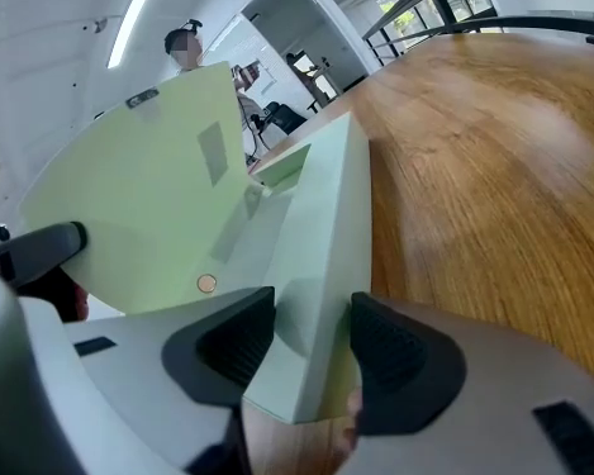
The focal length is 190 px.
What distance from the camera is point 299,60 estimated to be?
383.2cm

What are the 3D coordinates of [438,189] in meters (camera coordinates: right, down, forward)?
(0.124, -0.037, 0.137)

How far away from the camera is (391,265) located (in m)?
0.14

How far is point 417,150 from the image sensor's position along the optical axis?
17.7cm

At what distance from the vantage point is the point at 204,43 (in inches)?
70.77

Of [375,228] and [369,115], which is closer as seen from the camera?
[375,228]

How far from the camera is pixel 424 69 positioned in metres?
0.25

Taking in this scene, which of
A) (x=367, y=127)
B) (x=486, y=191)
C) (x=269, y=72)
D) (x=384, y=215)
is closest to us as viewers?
(x=486, y=191)

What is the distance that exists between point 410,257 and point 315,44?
602.6cm

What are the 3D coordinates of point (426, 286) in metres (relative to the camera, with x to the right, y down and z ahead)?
(0.086, 0.037, 0.114)

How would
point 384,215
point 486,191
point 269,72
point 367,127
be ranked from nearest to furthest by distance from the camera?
point 486,191 < point 384,215 < point 367,127 < point 269,72

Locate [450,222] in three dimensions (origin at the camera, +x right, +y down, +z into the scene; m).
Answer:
(0.115, -0.007, 0.118)

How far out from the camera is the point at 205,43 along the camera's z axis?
5.901 ft

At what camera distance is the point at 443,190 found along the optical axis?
0.13m

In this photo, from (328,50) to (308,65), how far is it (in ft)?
2.39

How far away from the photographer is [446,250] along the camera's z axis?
11.3 cm

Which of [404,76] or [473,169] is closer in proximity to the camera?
[473,169]

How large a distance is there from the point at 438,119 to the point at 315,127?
0.43 m

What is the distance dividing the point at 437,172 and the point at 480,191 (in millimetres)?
49

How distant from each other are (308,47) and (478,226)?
19.794 feet

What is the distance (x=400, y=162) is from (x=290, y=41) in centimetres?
586.0

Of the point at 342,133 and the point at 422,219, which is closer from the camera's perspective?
the point at 422,219

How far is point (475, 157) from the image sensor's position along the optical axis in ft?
0.38
